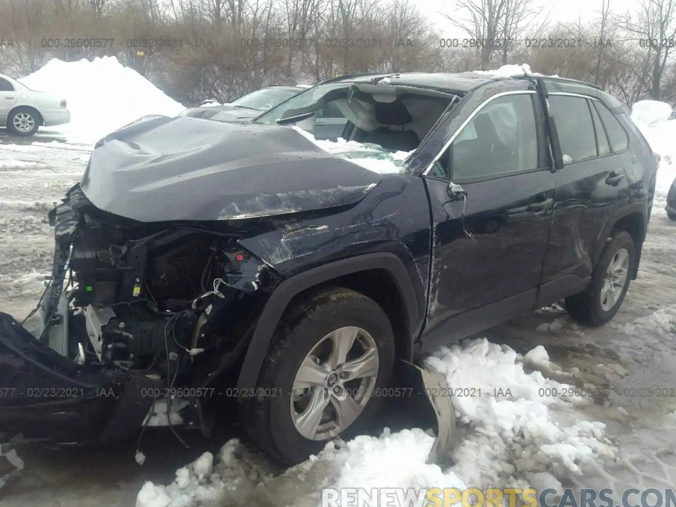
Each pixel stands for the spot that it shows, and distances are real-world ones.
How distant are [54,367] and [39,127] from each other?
51.2 ft

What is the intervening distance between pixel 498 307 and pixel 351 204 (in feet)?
4.54

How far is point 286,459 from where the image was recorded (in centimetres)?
281

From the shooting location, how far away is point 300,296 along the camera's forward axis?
9.07 feet

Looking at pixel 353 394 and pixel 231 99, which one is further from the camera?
pixel 231 99

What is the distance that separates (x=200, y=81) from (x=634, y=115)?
16.2 meters

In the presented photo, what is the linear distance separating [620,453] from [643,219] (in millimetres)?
2458

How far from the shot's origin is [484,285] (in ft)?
11.6

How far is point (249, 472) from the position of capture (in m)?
2.84

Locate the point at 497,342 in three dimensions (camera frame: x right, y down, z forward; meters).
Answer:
(1.20, 0.67, 4.53)

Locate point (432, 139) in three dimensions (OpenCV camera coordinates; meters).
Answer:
(0.52, -0.64, 3.34)

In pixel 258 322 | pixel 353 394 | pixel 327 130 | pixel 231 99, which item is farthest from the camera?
pixel 231 99

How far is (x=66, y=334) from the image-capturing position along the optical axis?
304 cm

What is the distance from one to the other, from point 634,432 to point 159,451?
105 inches

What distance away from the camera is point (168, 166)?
113 inches

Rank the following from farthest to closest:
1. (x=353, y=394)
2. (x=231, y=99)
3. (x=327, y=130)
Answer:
1. (x=231, y=99)
2. (x=327, y=130)
3. (x=353, y=394)

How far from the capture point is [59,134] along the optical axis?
1509cm

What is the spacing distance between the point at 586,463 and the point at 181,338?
220 centimetres

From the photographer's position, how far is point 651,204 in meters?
5.16

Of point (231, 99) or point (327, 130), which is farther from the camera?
point (231, 99)

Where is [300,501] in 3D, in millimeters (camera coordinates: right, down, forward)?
(-170, 1113, 2692)

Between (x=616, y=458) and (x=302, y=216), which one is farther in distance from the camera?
(x=616, y=458)

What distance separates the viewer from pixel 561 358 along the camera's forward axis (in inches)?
173
